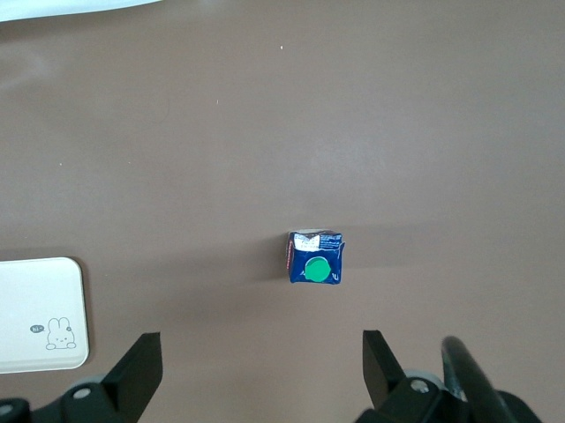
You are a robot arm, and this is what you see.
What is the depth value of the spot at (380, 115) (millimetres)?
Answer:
637mm.
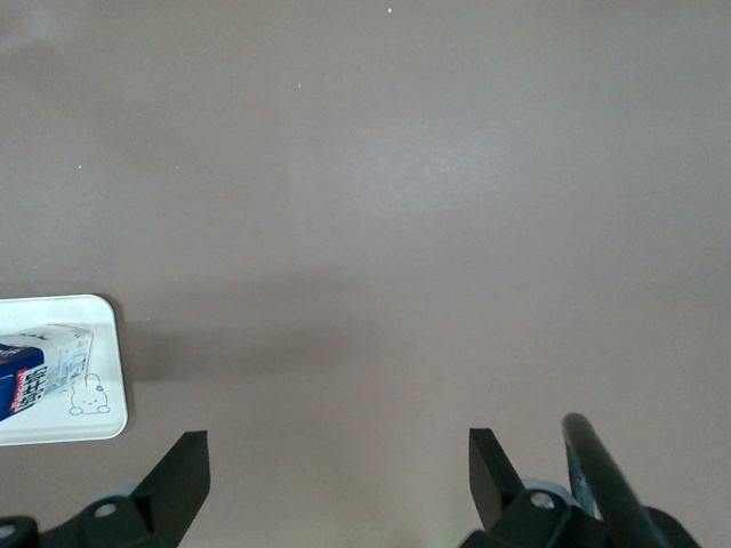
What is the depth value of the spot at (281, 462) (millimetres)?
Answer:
681mm.
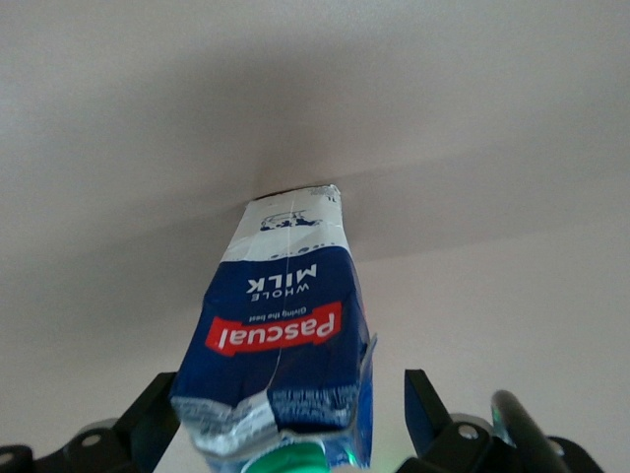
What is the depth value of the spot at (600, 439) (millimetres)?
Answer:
462mm.
